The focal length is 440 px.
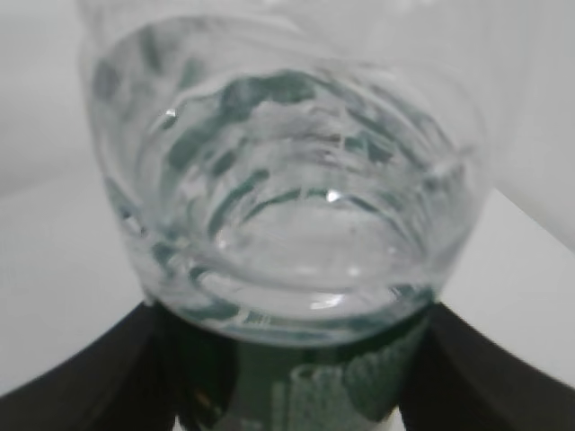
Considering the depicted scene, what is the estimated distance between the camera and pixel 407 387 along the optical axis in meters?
0.098

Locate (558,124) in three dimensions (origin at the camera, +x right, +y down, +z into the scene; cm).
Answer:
(21.3, -5.9, 35.2)

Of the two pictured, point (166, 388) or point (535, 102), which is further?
point (535, 102)

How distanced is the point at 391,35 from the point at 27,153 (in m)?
0.276

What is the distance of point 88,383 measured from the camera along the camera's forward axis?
0.226 ft

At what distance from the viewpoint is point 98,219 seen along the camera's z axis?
0.228 m

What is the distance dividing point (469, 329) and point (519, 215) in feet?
1.084

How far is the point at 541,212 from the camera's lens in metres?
0.386

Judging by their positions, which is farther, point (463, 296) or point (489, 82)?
point (489, 82)

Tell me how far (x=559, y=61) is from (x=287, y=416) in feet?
1.191

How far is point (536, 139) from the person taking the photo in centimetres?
36.7

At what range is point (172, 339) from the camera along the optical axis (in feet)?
0.310

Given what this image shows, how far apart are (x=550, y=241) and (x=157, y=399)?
367 mm

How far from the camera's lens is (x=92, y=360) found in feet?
0.250

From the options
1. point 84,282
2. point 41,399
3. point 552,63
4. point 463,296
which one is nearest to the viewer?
point 41,399

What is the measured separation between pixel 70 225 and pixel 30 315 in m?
0.049

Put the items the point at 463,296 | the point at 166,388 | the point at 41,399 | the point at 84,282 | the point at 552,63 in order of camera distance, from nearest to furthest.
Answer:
1. the point at 41,399
2. the point at 166,388
3. the point at 84,282
4. the point at 463,296
5. the point at 552,63

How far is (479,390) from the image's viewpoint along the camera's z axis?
2.64 inches

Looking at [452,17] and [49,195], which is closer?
[49,195]

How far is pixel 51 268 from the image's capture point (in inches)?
7.97

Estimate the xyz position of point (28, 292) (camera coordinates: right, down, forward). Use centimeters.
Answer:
(-11.3, 4.0, 19.2)

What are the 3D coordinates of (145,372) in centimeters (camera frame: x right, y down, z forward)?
(-2.6, 3.1, 7.9)

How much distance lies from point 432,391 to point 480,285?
0.240 m
